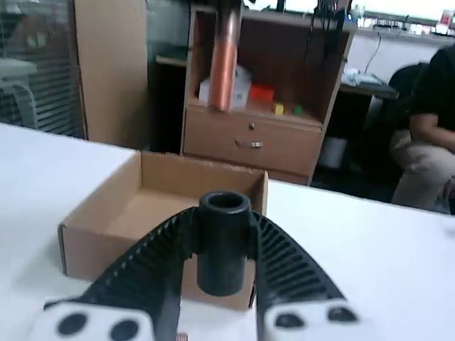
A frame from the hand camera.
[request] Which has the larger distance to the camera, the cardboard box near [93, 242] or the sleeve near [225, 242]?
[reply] cardboard box
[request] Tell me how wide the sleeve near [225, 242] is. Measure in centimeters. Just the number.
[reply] 2.0
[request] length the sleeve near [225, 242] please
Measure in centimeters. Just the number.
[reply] 4.2
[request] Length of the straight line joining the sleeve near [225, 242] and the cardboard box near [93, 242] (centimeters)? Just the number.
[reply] 14.7
